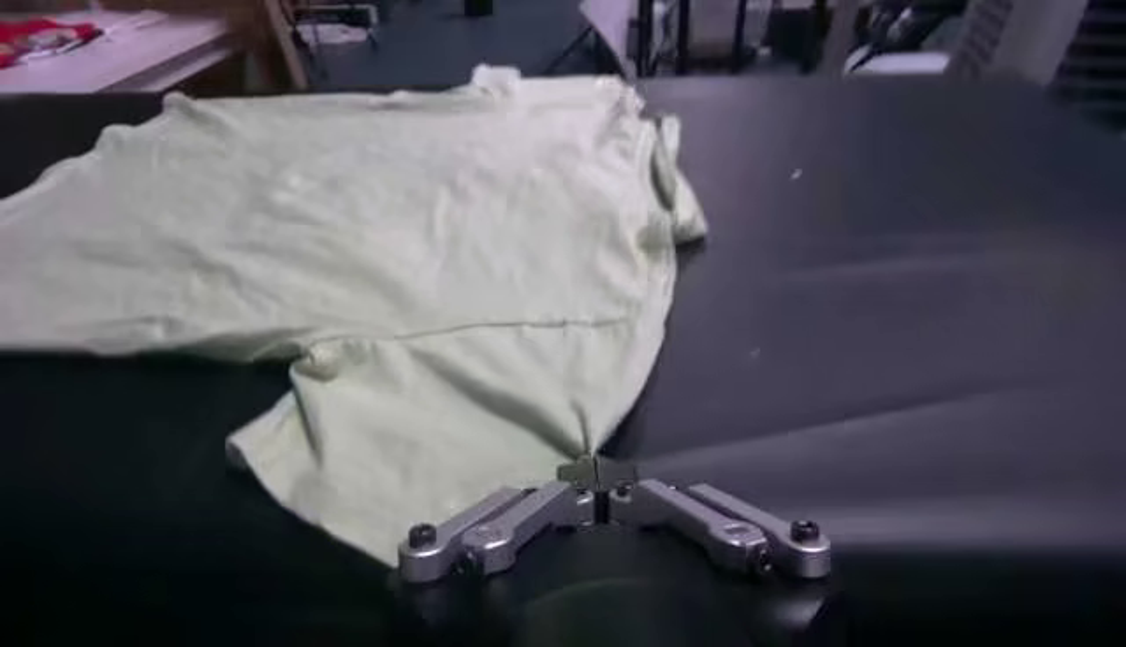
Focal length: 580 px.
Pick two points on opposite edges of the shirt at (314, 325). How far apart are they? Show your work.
Real size ~ 36.3 cm
Endpoints: (50, 349), (672, 293)
Size in the image = sqrt((672 - 50)**2 + (349 - 293)**2) = 625 px
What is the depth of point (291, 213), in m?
0.439
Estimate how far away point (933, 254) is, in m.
0.369
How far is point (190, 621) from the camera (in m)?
0.217
